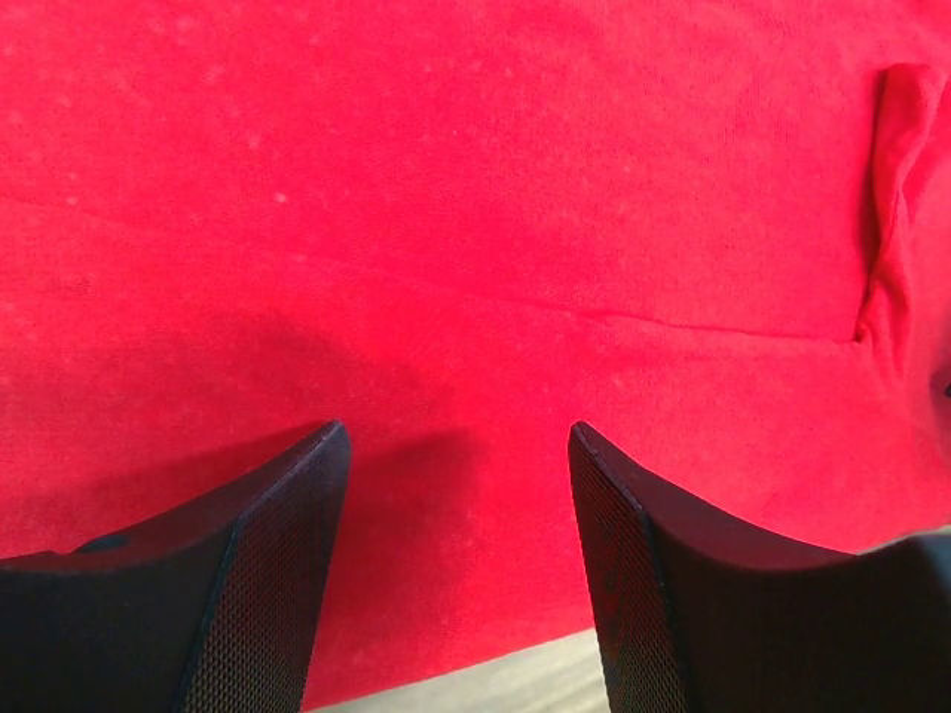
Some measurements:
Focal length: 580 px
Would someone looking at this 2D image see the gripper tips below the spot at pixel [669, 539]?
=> No.
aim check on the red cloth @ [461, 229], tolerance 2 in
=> Yes.
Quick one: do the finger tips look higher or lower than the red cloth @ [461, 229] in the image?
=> Lower.
